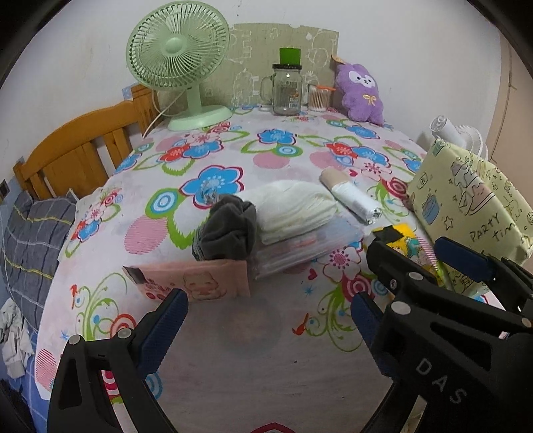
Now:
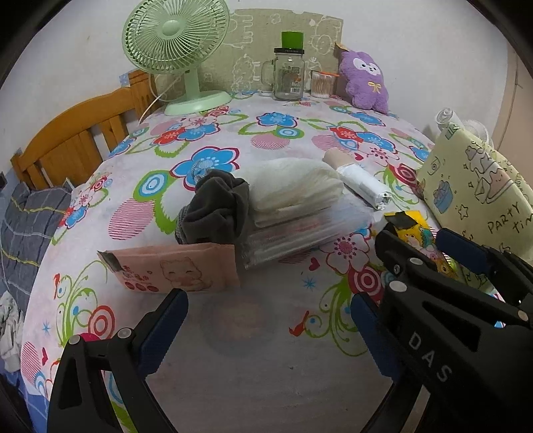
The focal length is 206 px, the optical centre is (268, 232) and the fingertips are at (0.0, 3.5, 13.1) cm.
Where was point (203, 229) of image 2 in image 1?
[220, 247]
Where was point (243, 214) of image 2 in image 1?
[252, 235]
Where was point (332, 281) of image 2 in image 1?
[329, 288]
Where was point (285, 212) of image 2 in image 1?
[288, 230]
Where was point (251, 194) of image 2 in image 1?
[258, 215]
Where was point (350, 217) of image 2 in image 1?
[344, 232]
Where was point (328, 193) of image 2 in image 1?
[324, 214]
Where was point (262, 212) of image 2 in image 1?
[268, 231]
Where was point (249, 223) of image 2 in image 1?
[257, 241]
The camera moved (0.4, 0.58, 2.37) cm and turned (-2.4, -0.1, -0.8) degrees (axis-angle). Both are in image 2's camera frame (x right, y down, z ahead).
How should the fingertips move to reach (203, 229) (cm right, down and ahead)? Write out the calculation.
In image 1: (220, 247)
Lens distortion: too large to triangulate
Depth by eye ≈ 10.6 cm
Right of the camera ≈ -3.5 cm
Down from the camera ≈ -0.2 cm
Offset = (right, down, depth) − fingertips = (-3.5, -0.2, 10.6) − (0.0, 3.5, 13.1) = (-3.5, -3.7, -2.5) cm
Would closing now pinch that exact spot? no
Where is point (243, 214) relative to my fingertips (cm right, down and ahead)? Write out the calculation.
In image 1: (252, 235)
Lens distortion: small
Corrected for the turn = (252, 235) rotated by (2.4, 0.1, 0.8) degrees = (252, 226)
Disparity in y = 226 − 214 = 12 px
Pixels from centre = 226 − 232 = -6 px
Depth = (focal length × move down − pixels from centre × move ahead) / disparity = (206 × 0.58 − (-6) × 2.37) / 12 = (119.48 − (-14.22)) / 12 = 133.7 / 12 = 11.1 cm
Right of the camera = (x − centre x) × depth / focal length = (243 − 268) × 11.1 / 206 = -1.3 cm
Down from the camera = (y − centre y) × depth / focal length = (214 − 232) × 11.1 / 206 = -1.0 cm
Offset = (right, down, depth) − fingertips = (-1.3, -1.0, 11.1) − (0.0, 3.5, 13.1) = (-1.3, -4.5, -2.0) cm
Would closing now pinch that exact spot? no
